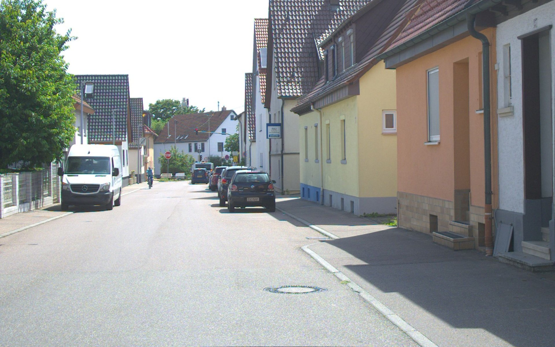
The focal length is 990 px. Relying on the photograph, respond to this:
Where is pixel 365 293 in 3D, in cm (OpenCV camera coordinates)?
(108, 147, 1189)

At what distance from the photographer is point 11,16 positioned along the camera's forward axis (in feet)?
125

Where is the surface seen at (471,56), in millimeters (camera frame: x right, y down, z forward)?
(3301, -1900, 16698)

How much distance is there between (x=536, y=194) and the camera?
45.2ft

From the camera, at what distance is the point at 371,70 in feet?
91.0

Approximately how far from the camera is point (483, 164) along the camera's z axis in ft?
53.0

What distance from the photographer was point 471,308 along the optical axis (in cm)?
1035

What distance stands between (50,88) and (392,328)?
2925 centimetres

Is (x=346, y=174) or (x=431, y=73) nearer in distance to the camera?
(x=431, y=73)

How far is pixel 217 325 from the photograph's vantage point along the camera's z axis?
9479 mm

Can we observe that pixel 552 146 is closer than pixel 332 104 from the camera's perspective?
Yes

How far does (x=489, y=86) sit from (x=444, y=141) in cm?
336

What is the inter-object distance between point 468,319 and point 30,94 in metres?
29.4

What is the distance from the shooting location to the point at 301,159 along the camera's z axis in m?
51.1

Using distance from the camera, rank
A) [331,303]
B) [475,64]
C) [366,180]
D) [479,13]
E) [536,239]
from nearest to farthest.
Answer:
[331,303]
[536,239]
[479,13]
[475,64]
[366,180]

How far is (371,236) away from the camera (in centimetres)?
2032

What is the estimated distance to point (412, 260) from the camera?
600 inches

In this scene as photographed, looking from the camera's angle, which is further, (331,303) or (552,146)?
(552,146)

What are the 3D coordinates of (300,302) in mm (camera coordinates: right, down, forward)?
(280, 1470, 11093)

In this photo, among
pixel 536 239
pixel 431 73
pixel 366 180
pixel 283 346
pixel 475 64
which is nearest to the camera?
pixel 283 346

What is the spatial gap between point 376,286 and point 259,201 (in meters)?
21.6

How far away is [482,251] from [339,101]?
16.2 metres

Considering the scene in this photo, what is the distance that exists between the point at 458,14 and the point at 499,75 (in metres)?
2.62
